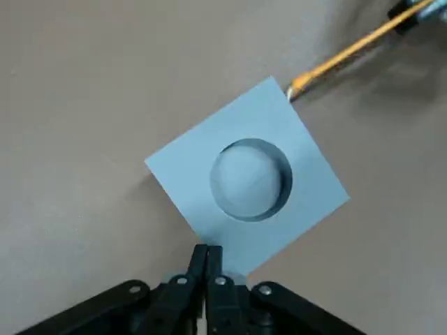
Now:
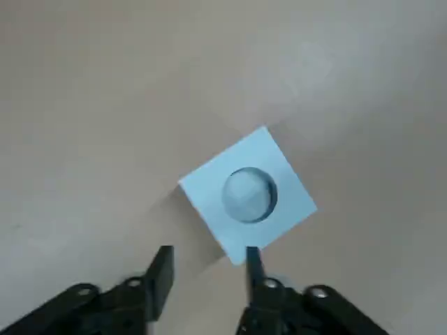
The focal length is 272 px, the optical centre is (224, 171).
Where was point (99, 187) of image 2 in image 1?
[45, 173]
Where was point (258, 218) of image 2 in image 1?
[264, 214]
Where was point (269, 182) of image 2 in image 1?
[279, 162]
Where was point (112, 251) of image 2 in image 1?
[66, 259]
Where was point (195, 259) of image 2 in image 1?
[178, 266]
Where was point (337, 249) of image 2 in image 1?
[361, 248]
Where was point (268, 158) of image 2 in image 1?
[279, 124]
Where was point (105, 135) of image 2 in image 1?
[50, 102]
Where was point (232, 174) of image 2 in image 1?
[225, 150]
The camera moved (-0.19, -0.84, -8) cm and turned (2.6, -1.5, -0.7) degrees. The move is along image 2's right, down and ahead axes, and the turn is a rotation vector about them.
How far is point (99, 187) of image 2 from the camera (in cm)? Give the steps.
In image 1: (45, 173)
Lens distortion: small
Corrected for the turn = (45, 173) rotated by (-2.6, 1.5, 0.7) degrees = (55, 183)
Disparity in x = 55 − 99 = -44 px
Pixels from centre = 55 − 224 = -169 px
Depth = (focal length × move right − pixels from centre × move ahead) ÷ disparity = (272 × (-0.19) − (-169) × (-8)) ÷ (-44) = (-51.68 − 1352) ÷ (-44) = -1403.68 ÷ (-44) = 31.9 cm
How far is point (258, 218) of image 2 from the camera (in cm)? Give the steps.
In image 1: (264, 214)
Lens distortion: small
Corrected for the turn = (264, 214) rotated by (-2.6, 1.5, 0.7) degrees = (271, 227)
Disparity in x = 271 − 258 = 13 px
Pixels from centre = 271 − 224 = 47 px
Depth = (focal length × move right − pixels from centre × move ahead) ÷ disparity = (272 × (-0.19) − 47 × (-8)) ÷ 13 = (-51.68 − (-376)) ÷ 13 = 324.32 ÷ 13 = 24.9 cm
